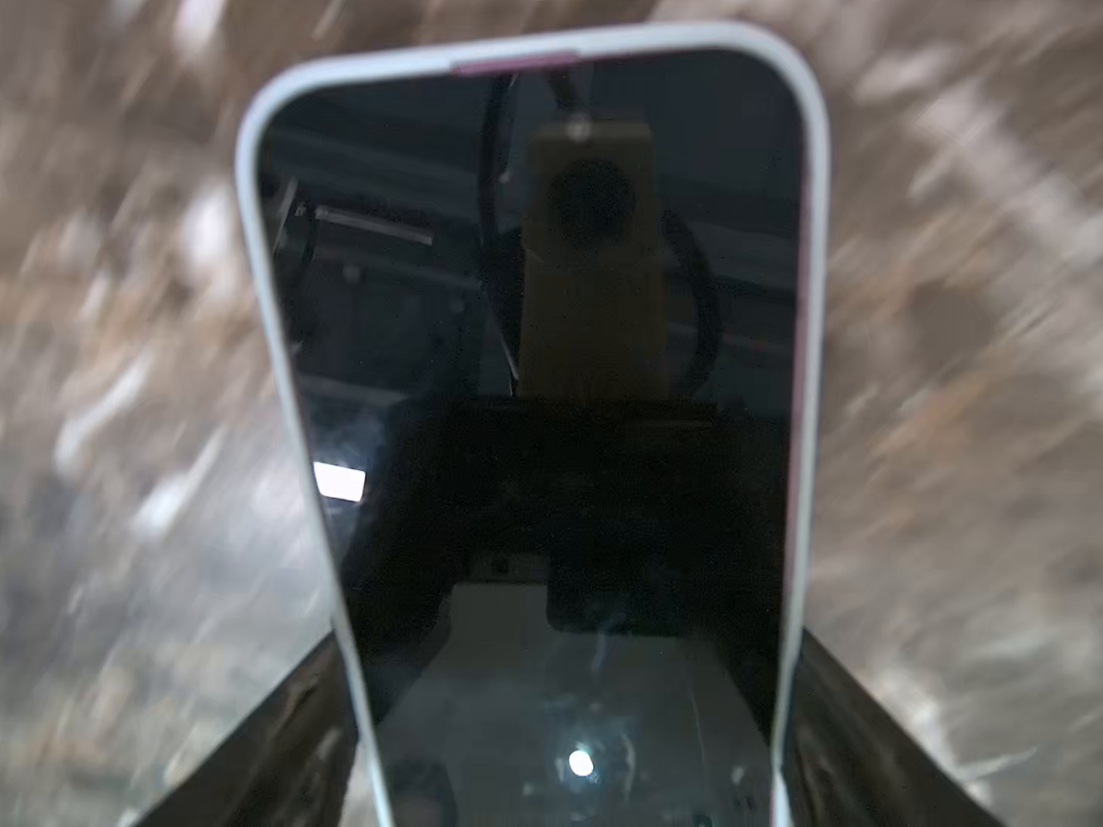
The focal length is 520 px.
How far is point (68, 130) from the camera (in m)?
0.075
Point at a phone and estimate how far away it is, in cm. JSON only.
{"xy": [535, 217], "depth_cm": 7.3}
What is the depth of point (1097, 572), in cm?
9.2
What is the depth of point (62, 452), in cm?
8.8
